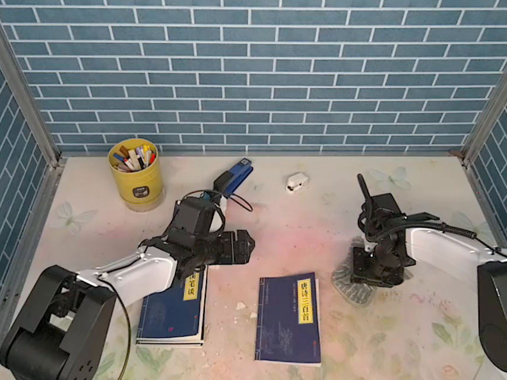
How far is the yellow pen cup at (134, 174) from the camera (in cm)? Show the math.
Endpoints: (131, 137), (137, 211)
Physical size ≈ 18.3 cm
Size in the image = √((137 − 131)² + (211 − 137)²) = 74 px
Focal length ≈ 440 px
Depth = focal length × physical size ÷ size in the image = 440 × 18.3 ÷ 74 = 108.8 cm
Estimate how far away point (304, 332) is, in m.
0.895
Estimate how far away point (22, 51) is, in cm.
101.9
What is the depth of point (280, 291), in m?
0.956
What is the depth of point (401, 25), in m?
0.973
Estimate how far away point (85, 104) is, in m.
1.131
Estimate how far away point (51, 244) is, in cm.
105.7
